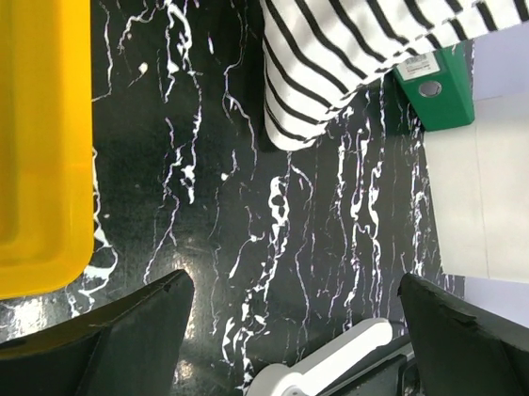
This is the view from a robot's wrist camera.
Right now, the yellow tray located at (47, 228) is 10.8 cm from the gripper tips.
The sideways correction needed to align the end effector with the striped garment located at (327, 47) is 1.5 cm to the right.
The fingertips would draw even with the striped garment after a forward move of 13.9 cm.
